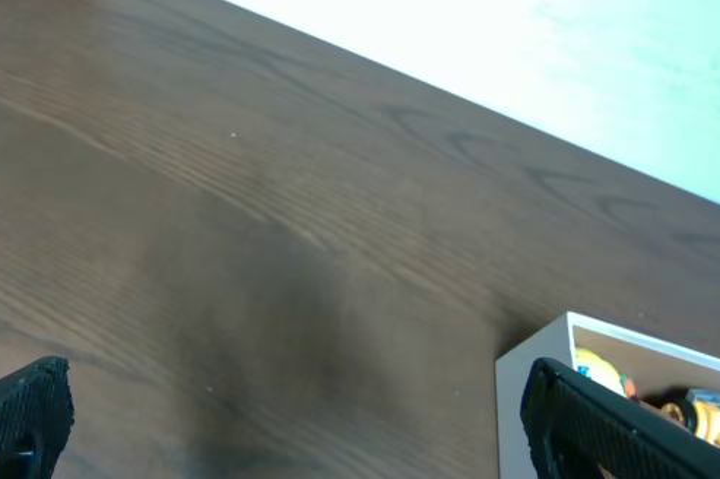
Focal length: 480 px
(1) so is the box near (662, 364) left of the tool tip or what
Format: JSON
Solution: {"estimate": false}
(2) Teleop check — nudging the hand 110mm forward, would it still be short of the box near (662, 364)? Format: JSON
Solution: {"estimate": true}
